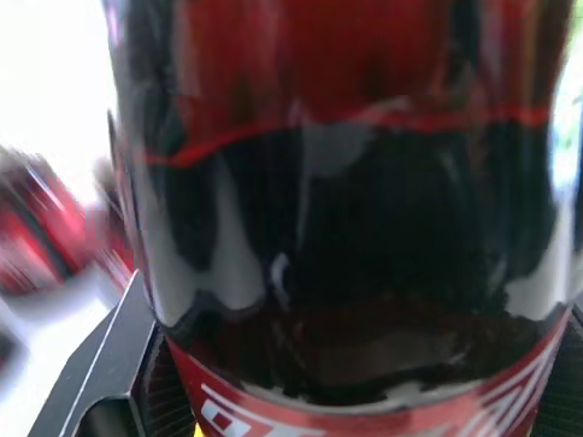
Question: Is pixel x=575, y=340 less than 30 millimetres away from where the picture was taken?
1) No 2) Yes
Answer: 1) No

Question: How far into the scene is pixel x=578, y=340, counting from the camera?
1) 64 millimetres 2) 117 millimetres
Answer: 1) 64 millimetres

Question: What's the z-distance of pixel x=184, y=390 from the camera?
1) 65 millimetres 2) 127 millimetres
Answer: 1) 65 millimetres

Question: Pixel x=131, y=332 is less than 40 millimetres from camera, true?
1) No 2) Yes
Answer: 1) No

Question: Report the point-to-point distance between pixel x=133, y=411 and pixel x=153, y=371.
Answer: 6 millimetres

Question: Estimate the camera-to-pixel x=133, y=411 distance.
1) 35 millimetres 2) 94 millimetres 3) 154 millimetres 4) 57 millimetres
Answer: 4) 57 millimetres

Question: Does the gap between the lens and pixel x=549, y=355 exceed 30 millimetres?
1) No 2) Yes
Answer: 2) Yes

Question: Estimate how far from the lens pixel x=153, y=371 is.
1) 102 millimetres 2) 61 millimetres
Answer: 2) 61 millimetres

